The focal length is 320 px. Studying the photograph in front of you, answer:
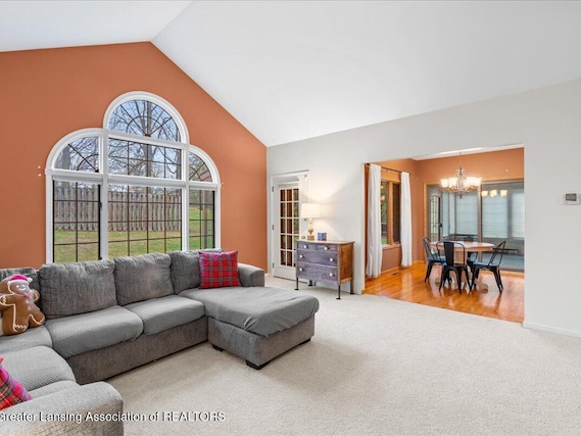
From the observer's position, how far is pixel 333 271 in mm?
4974

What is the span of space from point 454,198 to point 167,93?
22.5 ft

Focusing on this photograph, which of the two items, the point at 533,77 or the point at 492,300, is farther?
the point at 492,300

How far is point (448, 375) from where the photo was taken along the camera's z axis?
2.59 m

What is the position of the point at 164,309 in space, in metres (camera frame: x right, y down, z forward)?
(-1.15, 0.84, 2.90)

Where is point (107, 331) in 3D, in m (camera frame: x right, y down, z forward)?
(-1.42, 0.88, 2.46)

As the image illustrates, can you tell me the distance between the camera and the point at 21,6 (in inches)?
110

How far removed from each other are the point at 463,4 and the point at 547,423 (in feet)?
11.3

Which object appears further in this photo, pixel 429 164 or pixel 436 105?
pixel 429 164

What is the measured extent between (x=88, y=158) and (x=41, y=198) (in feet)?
2.55

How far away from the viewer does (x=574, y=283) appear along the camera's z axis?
336 centimetres

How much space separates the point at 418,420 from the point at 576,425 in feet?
3.18

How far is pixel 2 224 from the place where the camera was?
357 cm

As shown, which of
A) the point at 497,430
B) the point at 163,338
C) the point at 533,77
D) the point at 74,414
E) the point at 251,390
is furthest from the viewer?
the point at 533,77

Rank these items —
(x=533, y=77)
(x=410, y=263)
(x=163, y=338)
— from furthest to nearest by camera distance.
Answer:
(x=410, y=263)
(x=533, y=77)
(x=163, y=338)

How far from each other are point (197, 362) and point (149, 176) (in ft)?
10.4

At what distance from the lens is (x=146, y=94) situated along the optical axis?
478 centimetres

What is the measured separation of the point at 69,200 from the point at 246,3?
3.32 meters

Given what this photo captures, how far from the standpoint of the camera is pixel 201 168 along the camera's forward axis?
5509mm

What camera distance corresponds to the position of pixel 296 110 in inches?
206

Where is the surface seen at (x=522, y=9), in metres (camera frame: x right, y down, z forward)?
(2.10, -1.88, 2.86)

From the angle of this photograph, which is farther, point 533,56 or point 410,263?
point 410,263

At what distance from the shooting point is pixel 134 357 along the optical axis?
2.64 meters
